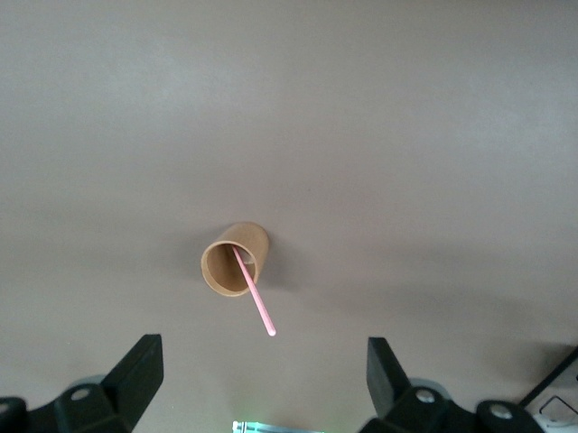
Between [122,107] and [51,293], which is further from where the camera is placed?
[51,293]

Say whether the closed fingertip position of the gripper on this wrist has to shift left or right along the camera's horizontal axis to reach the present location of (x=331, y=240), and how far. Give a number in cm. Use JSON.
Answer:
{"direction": "right", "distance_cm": 8.0}

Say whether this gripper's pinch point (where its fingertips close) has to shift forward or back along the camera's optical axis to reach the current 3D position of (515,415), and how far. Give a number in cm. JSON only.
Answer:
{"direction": "back", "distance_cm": 7.1}

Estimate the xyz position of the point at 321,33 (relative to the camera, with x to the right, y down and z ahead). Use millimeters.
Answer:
(45, -281, 530)

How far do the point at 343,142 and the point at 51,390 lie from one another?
74.0cm

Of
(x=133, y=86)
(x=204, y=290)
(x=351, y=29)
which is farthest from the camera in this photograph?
(x=204, y=290)

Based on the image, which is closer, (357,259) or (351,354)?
(357,259)

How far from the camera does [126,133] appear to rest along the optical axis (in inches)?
22.67

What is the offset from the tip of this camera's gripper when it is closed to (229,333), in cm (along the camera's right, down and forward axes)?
(-10.2, 15.3, 47.9)

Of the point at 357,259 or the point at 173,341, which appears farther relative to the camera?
the point at 173,341

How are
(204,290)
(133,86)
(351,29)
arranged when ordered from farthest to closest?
(204,290) → (133,86) → (351,29)

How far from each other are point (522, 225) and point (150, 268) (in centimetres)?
64.2

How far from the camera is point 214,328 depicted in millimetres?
643

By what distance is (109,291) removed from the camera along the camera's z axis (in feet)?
2.091

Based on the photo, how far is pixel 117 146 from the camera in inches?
22.88

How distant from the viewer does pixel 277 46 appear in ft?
1.760

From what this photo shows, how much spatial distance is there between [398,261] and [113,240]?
501 mm

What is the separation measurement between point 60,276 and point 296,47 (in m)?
0.578

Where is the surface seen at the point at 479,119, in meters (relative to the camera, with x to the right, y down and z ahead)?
(0.295, -0.155, 0.544)

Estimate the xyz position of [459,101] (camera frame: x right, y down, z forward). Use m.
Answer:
(0.261, -0.181, 0.540)

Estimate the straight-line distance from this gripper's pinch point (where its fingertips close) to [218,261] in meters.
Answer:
0.381

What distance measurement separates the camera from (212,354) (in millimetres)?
654

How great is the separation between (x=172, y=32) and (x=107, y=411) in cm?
57.3

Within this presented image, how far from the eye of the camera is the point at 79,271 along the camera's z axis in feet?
2.074

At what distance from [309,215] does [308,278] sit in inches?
4.45

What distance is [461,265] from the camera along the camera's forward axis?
59.4cm

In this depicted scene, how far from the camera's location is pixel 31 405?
697mm
